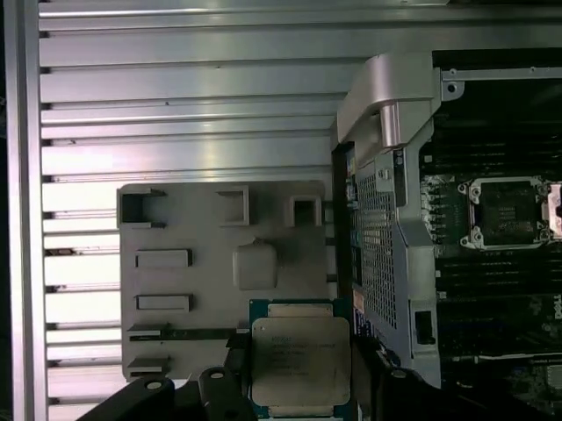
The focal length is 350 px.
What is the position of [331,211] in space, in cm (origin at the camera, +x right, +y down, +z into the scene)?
(5.6, -0.4, 37.4)

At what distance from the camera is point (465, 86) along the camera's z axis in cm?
21.5

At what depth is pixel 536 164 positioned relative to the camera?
1.184ft

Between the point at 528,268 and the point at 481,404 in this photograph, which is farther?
the point at 528,268

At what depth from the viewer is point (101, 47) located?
1.234 ft

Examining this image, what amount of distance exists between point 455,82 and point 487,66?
0.02 metres

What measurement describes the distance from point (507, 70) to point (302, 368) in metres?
0.21

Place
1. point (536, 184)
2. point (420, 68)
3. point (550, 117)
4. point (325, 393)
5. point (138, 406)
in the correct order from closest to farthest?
1. point (138, 406)
2. point (325, 393)
3. point (420, 68)
4. point (550, 117)
5. point (536, 184)

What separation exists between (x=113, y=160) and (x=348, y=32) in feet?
0.96

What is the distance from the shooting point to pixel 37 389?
1.205 feet

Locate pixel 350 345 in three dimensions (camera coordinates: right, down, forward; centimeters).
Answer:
(3.1, 5.6, 15.0)

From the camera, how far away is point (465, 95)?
230 millimetres

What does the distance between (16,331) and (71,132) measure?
0.727 feet

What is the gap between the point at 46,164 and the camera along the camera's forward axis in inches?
14.67

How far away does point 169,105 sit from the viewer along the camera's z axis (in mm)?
377

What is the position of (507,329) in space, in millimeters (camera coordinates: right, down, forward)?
(227, 113, 343)

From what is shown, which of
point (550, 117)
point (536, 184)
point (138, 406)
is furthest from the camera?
point (536, 184)

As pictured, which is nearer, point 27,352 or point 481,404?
point 481,404

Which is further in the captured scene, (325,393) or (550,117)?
(550,117)

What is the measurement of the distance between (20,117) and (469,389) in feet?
1.51

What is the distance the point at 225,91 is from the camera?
1.240 ft

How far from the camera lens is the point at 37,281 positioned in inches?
14.53

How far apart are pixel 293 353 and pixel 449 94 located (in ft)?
0.59
